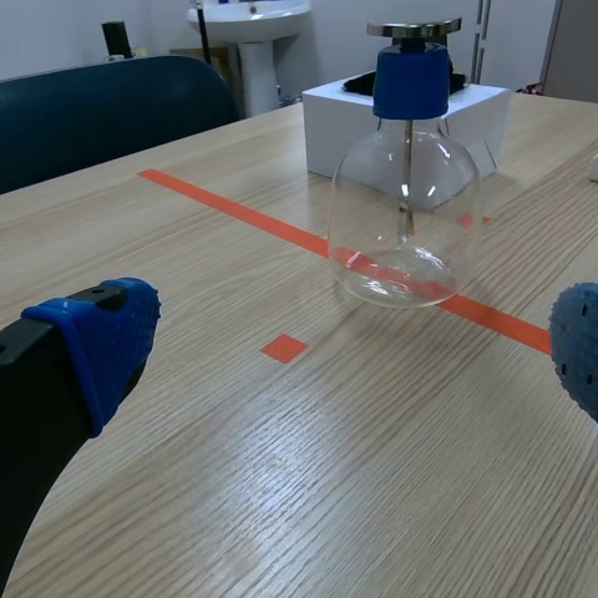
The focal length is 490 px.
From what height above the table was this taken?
189 mm.

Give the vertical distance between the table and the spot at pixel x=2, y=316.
0 mm.

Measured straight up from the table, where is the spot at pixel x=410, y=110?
119 mm.

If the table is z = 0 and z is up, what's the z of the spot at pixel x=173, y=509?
0 mm.

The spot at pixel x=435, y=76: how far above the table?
135 mm.

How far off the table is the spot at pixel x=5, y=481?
128 mm.

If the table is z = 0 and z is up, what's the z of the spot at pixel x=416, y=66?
140 mm.

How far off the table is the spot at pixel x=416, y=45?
148 mm.

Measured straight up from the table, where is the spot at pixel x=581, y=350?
123 mm.

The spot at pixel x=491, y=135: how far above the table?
40 mm.

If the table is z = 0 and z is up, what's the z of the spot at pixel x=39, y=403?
132 mm.

